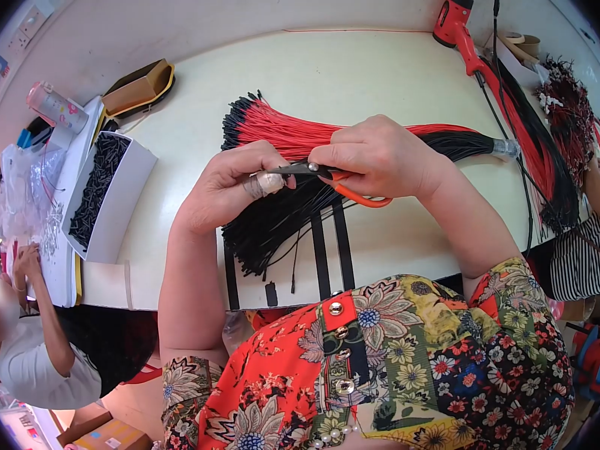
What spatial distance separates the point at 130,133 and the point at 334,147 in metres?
0.490

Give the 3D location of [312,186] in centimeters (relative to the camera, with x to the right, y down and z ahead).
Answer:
(1.7, -5.2, 31.2)

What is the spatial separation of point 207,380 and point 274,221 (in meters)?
0.222

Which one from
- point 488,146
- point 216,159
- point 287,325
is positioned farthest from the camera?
point 488,146

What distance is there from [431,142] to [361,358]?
1.007 ft

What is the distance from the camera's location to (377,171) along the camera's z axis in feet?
0.573

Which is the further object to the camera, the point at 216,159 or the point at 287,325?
the point at 287,325

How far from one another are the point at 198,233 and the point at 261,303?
138 mm

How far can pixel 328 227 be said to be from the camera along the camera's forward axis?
0.316 metres

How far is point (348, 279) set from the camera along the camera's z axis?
0.984 ft

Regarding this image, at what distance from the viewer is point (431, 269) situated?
0.964 feet

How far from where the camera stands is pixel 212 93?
0.381 meters

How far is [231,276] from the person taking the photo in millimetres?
313

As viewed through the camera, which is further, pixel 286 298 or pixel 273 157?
pixel 286 298

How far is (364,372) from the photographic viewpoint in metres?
0.154

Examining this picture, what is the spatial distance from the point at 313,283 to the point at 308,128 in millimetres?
229

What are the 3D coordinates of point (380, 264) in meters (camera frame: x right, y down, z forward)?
(0.112, 0.054, 0.303)

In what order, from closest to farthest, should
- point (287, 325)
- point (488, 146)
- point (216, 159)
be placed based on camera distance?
point (216, 159) < point (287, 325) < point (488, 146)

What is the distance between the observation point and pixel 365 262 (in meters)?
0.303

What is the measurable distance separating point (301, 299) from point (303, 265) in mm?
46

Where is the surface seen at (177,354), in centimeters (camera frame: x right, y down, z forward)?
(-15.7, 16.7, 23.2)

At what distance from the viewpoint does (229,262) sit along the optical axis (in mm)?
317
